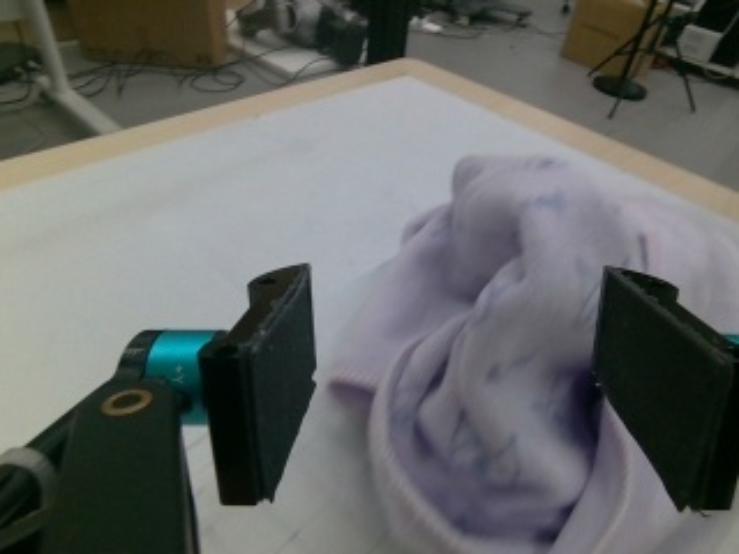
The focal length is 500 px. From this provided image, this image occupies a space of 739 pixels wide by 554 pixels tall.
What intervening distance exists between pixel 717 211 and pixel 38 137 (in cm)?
186.3

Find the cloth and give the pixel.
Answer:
(495, 382)

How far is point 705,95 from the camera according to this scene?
8.392 feet

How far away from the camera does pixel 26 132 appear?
5.437 feet

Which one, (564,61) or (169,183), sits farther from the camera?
(564,61)

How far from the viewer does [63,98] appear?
1.720 m

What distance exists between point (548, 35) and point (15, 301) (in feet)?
11.323

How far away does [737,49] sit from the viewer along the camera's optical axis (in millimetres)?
2692

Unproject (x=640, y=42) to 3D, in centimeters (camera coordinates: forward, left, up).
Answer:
(232.6, -131.9, 114.0)

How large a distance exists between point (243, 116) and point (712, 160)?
2.171 meters

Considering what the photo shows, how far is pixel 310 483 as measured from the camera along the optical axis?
0.198 m

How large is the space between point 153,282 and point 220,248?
43 mm

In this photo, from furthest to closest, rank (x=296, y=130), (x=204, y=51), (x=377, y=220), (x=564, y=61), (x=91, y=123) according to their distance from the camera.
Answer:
(x=564, y=61) → (x=204, y=51) → (x=91, y=123) → (x=296, y=130) → (x=377, y=220)

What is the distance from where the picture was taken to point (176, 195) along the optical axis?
0.337 meters

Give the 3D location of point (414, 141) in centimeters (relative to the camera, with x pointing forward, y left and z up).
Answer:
(42.6, -3.9, 11.5)

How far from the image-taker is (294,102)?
0.491m

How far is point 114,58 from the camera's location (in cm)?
213.8

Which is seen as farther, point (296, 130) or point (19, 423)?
point (296, 130)
